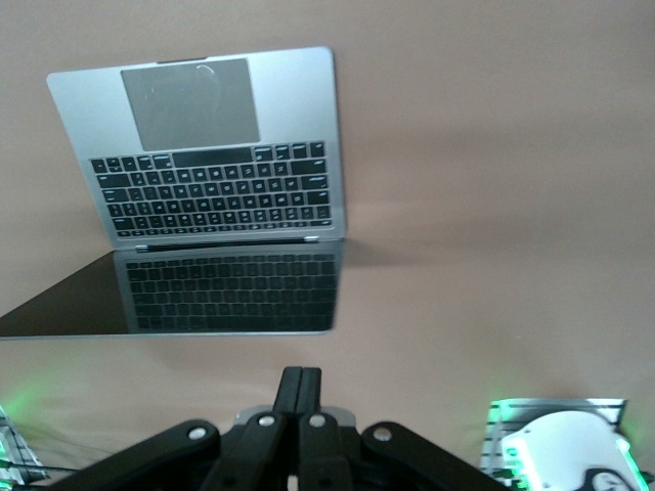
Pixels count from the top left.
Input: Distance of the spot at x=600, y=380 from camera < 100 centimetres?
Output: yes
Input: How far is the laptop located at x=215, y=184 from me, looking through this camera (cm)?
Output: about 46 centimetres
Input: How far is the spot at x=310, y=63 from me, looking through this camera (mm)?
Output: about 394 millimetres
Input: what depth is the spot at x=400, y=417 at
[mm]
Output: about 630 millimetres
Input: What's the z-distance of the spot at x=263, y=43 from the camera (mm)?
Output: about 396 millimetres
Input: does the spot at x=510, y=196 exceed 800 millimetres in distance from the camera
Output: no
